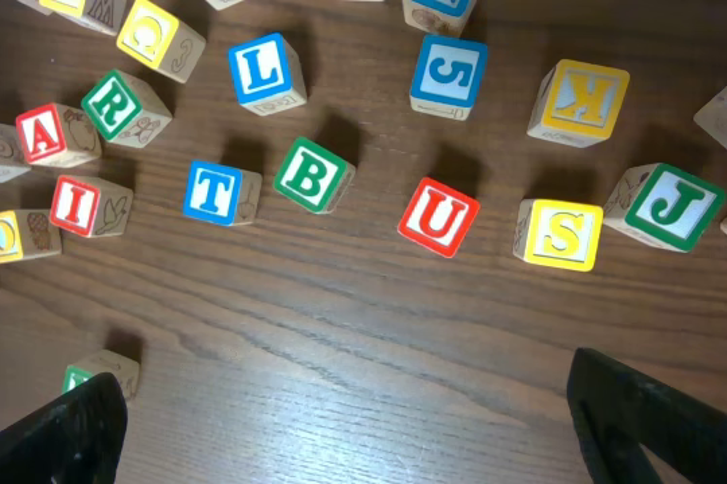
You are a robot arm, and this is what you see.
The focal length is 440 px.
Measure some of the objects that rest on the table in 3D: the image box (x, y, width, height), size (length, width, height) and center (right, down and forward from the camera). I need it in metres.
1. wooden alphabet block: [603, 164, 123, 89], [0.035, 0.033, 0.031], [0.133, -0.016, 0.212] m
2. wooden alphabet block: [228, 34, 79, 82], [0.034, 0.034, 0.030], [-0.048, -0.087, 0.232] m
3. wooden alphabet block: [182, 160, 81, 66], [0.034, 0.031, 0.031], [-0.075, -0.026, 0.241] m
4. wooden alphabet block: [82, 70, 90, 78], [0.034, 0.033, 0.030], [-0.133, -0.076, 0.245] m
5. wooden alphabet block: [50, 176, 83, 62], [0.034, 0.034, 0.030], [-0.161, -0.023, 0.253] m

